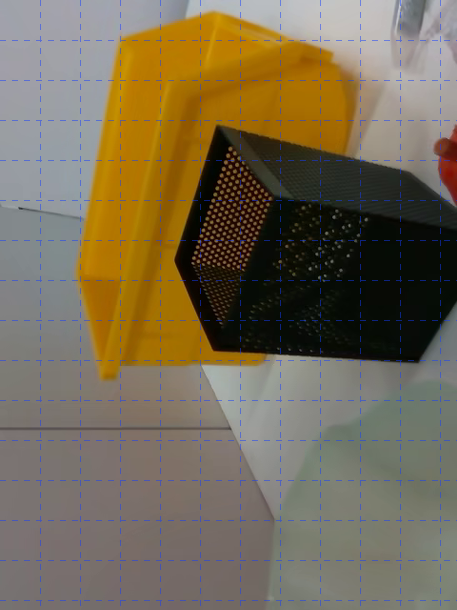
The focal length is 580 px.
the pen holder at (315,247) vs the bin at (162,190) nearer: the pen holder
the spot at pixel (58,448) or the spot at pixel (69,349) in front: the spot at pixel (58,448)
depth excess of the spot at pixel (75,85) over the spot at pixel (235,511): 29.4 cm
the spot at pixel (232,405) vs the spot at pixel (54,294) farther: the spot at pixel (54,294)
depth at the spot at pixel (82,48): 66.5 cm
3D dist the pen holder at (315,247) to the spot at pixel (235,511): 22.8 cm
